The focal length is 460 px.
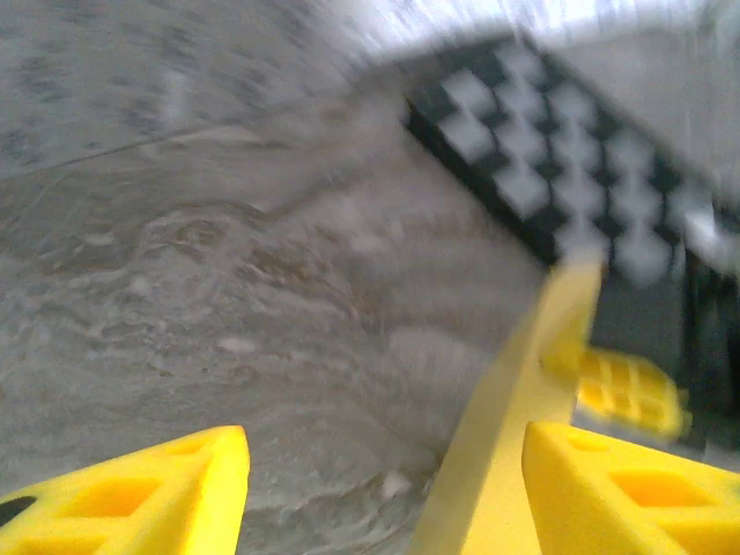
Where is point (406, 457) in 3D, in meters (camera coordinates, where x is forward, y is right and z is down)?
(0.375, 0.025, 0.148)

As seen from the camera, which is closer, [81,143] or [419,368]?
[419,368]

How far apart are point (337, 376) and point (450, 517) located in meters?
0.22

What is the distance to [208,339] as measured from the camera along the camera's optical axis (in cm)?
40.6

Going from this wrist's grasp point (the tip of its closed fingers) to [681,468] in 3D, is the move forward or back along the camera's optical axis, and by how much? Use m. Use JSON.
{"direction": "back", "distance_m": 0.024}

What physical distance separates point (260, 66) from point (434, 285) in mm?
285

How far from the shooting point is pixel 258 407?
38.5 cm

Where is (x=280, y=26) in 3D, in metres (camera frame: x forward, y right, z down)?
(0.433, -0.092, -0.243)

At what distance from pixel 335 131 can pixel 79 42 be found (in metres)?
0.24

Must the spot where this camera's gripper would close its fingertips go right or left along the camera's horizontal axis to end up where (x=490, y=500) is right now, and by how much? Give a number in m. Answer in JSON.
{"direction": "right", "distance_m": 0.043}

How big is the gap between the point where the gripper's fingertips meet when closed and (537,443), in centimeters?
3.0

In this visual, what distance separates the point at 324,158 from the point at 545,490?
0.45 meters

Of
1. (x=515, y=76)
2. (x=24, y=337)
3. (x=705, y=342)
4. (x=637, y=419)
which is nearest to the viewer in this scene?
(x=705, y=342)

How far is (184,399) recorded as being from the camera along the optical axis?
0.38m

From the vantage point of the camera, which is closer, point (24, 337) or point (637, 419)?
point (637, 419)

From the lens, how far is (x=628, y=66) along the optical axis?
1.876 feet

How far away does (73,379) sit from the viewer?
0.39 m

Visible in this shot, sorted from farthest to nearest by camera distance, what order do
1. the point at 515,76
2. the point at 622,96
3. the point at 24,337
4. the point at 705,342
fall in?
the point at 622,96
the point at 515,76
the point at 24,337
the point at 705,342

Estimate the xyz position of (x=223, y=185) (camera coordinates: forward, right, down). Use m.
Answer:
(0.472, -0.158, -0.097)

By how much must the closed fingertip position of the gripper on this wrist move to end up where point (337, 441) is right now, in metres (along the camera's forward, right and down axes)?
(0.284, -0.033, 0.101)

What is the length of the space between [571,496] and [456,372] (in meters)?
0.34

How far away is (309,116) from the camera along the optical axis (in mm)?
515

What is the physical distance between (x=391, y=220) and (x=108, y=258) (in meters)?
0.28

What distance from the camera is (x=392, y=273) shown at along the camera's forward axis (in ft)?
1.45

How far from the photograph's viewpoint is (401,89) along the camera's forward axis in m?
0.54

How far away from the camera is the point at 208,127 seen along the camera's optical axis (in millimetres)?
501

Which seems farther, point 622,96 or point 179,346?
point 622,96
